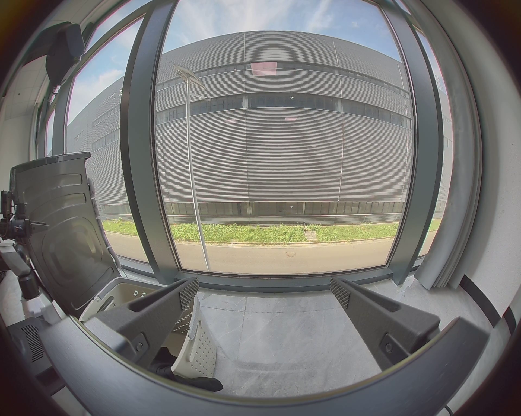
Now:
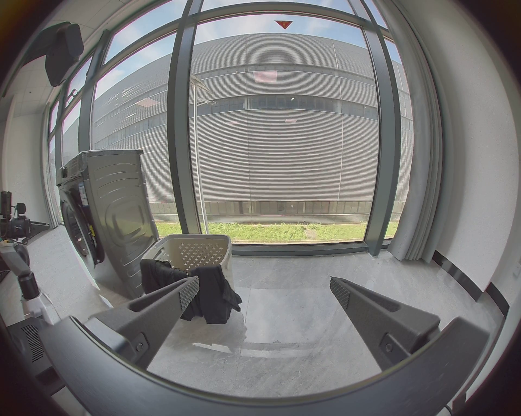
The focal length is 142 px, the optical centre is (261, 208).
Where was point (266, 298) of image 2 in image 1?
[265, 315]
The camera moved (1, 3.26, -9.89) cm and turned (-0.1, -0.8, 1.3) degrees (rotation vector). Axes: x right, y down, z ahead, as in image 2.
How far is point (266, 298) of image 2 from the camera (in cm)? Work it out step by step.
In image 1: (265, 315)
Lens distortion: too large to triangulate
Estimated depth ≈ 68.4 cm
